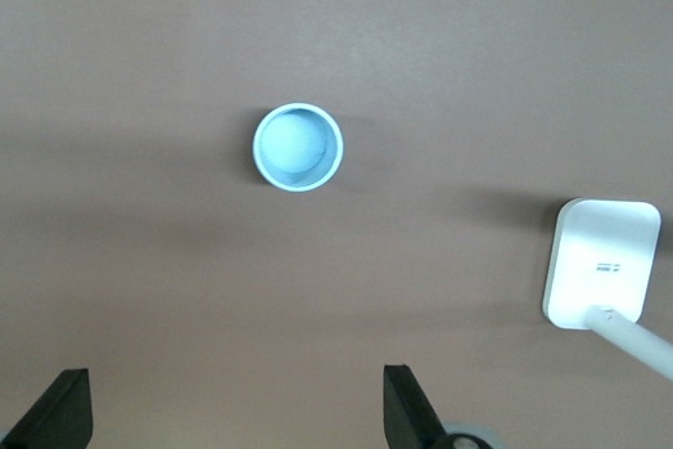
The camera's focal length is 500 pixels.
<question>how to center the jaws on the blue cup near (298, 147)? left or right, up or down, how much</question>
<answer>right: 49 millimeters, up: 65 millimeters</answer>
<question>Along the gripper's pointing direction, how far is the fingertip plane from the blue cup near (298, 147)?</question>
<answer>roughly 436 millimeters</answer>
